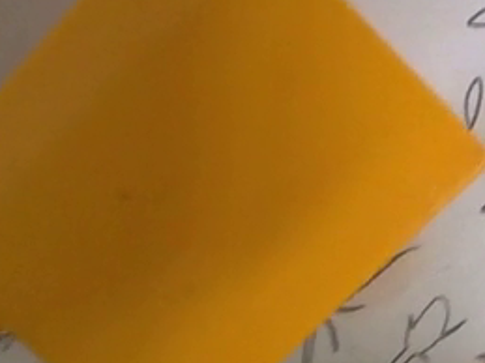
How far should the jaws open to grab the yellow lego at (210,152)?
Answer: approximately 38 millimetres
